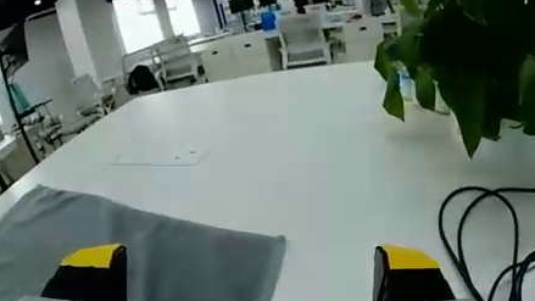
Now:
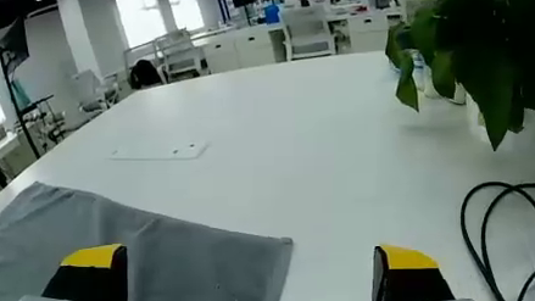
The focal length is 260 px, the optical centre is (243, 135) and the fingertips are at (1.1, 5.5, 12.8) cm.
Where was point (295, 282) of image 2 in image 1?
[288, 276]
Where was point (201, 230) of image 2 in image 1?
[203, 230]
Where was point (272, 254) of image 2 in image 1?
[267, 250]
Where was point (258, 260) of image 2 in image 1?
[255, 256]
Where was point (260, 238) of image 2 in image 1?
[257, 236]
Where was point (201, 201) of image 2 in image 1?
[202, 204]
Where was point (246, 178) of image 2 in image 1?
[244, 182]
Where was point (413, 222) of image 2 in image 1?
[395, 223]
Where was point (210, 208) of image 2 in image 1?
[211, 210]
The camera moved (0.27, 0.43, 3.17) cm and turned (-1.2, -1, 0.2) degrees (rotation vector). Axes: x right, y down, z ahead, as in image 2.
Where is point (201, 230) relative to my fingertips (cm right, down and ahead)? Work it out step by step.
In image 1: (203, 230)
Lens distortion: small
Corrected for the turn = (203, 230) rotated by (1.2, 1, -0.2) degrees = (208, 224)
Shift in x = 208 − 201 = 7 px, too small to triangulate
Depth by eye ≈ 28.7 cm
Right of the camera ≈ -4.9 cm
Down from the camera ≈ 11.3 cm
From the fingertips = (right, down, depth) − fingertips = (-4.9, 11.3, 28.7) − (1.1, 5.5, 12.8) = (-6.0, 5.8, 15.9) cm
If I closed now, would that point be between the fingertips? no
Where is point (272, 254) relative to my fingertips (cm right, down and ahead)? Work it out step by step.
In image 1: (267, 250)
Lens distortion: small
Corrected for the turn = (267, 250) rotated by (1.2, 1, -0.2) degrees = (272, 244)
Shift in y = 244 − 254 = -10 px
Pixels from centre = 244 − 135 = 109 px
Depth = (focal length × move down − pixels from centre × move ahead) ÷ shift = (260 × 0.43 − 109 × 3.17) ÷ (-10) = (111.8 − 345.53) ÷ (-10) = -233.73 ÷ (-10) = 23.4 cm
Right of the camera ≈ 2.8 cm
Down from the camera ≈ 11.7 cm
From the fingertips = (right, down, depth) − fingertips = (2.8, 11.7, 23.4) − (1.1, 5.5, 12.8) = (1.7, 6.2, 10.6) cm
If I closed now, would that point be between the fingertips? no
